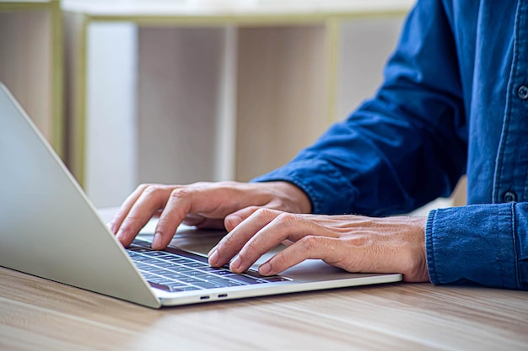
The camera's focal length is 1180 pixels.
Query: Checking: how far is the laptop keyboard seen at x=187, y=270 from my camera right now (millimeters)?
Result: About 1061 mm.
